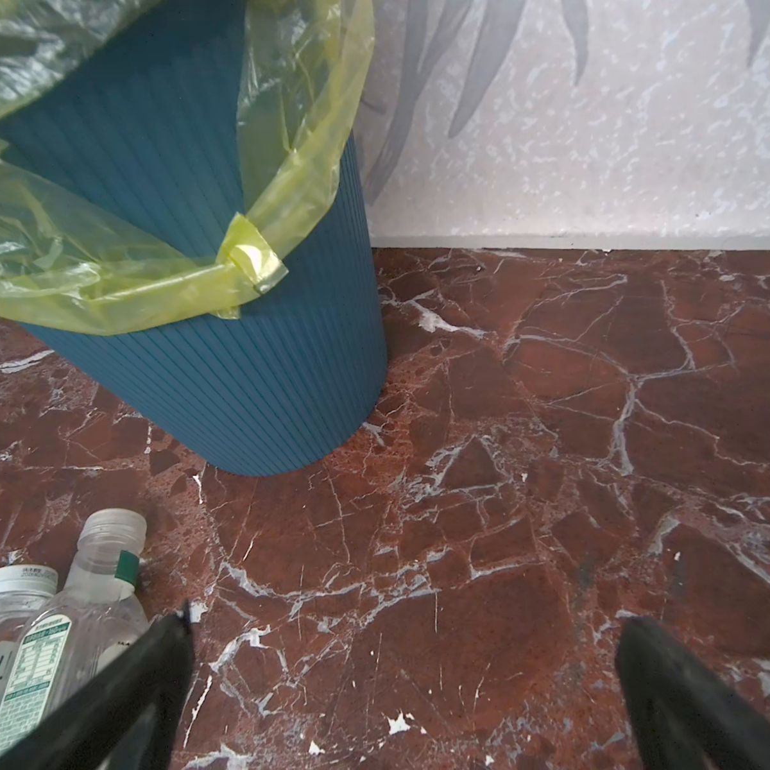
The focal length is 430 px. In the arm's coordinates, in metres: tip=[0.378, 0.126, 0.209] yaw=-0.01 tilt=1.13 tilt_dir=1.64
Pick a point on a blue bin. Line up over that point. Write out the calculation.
Blue bin: at (212, 348)
Going straight down, the gripper lands at: (454, 701)
Gap right in the image ≈ -0.102 m
Gap up in the image ≈ 0.136 m
Image right, in the arm's axes = (cos(yaw), sin(yaw)) = (cos(-0.01), sin(-0.01)) = (1.000, -0.010)
Image up, in the arm's axes = (-sin(yaw), cos(yaw)) = (0.010, 1.000)
Move = gap right * image right + gap up * image up = -0.102 * (1.000, -0.010) + 0.136 * (0.010, 1.000) = (-0.101, 0.137) m
Target = tip + move = (0.378, 0.126) + (-0.101, 0.137) = (0.277, 0.263) m
Distance to move = sqrt((-0.101)^2 + 0.137^2) = 0.170 m
Lined up before the move (within 0.02 m)? 0.170 >= 0.02, so no
